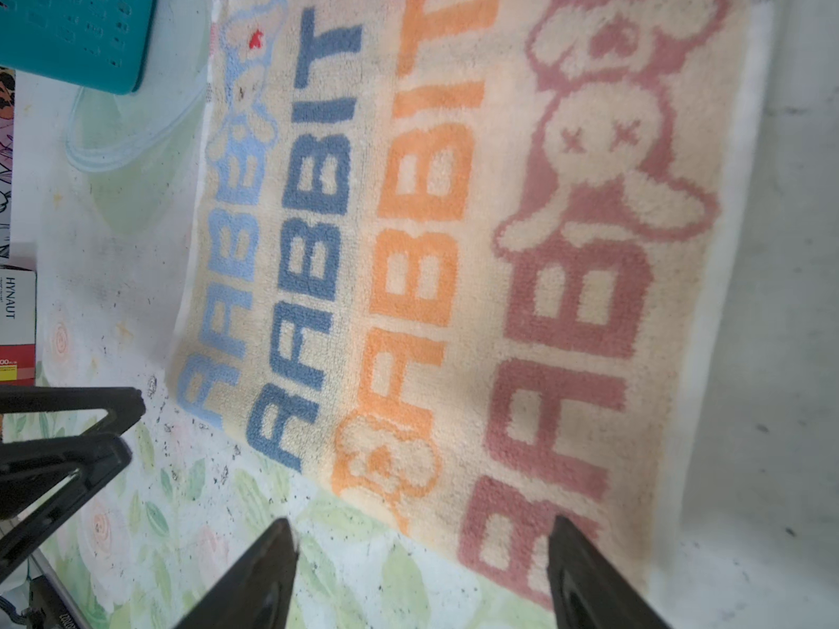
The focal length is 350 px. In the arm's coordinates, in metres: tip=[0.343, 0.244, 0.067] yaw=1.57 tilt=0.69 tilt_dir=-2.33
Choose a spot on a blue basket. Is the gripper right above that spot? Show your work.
Blue basket: pixel (69, 40)
Going straight down, the gripper lands at: (479, 476)
Offset right in the image ≈ -0.259 m
Offset up in the image ≈ 0.224 m
Image right, in the arm's axes = (cos(yaw), sin(yaw)) = (cos(1.57), sin(1.57)) = (0.001, 1.000)
Image up, in the arm's axes = (-sin(yaw), cos(yaw)) = (-1.000, 0.001)
Move = offset right × image right + offset up × image up = -0.259 × (0.001, 1.000) + 0.224 × (-1.000, 0.001) = (-0.224, -0.259) m
Goal = tip + move = (0.343, 0.244) + (-0.224, -0.259) = (0.119, -0.015) m
Length of the move = √((-0.224)² + (-0.259)²) = 0.342 m
Lined up (within 0.02 m)? 0.342 ≥ 0.02, so no
